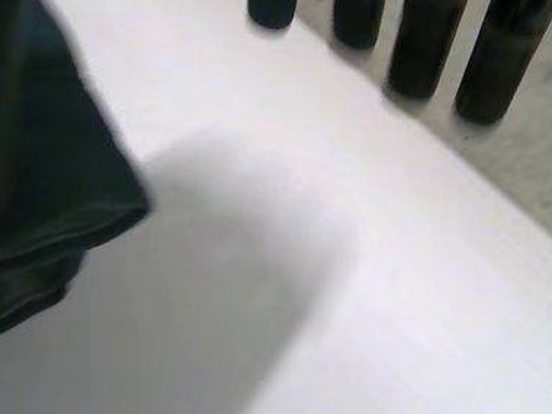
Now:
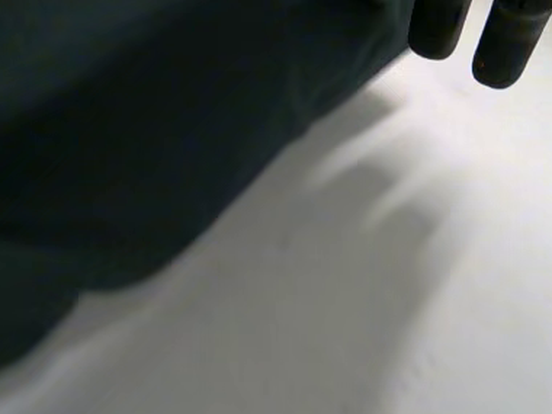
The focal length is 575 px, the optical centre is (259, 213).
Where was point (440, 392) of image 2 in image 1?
out of view
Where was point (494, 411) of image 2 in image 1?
out of view
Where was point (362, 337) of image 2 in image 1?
out of view
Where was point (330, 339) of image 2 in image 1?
out of view
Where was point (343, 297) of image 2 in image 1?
out of view
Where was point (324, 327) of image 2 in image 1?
out of view
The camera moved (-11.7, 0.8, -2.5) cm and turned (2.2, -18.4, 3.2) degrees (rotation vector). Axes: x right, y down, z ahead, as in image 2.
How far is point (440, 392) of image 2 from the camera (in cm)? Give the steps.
Same point in image 1: out of view, so can't triangulate
Depth ≈ 14.4 cm
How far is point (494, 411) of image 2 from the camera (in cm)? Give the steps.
Same point in image 1: out of view, so can't triangulate
Depth ≈ 14.5 cm
